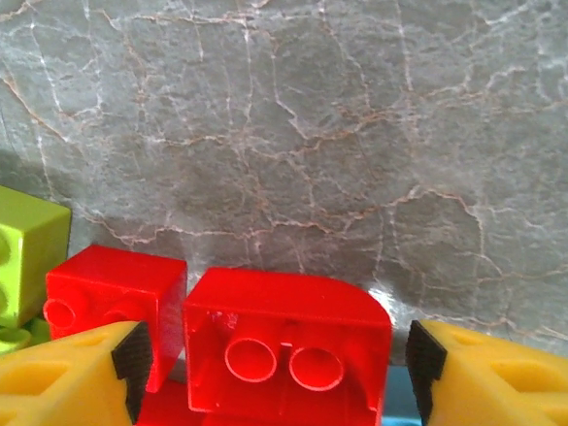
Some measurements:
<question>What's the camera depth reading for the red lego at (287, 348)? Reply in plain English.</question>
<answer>From the viewpoint of this photo, the red lego at (287, 348) is 4 inches away.</answer>
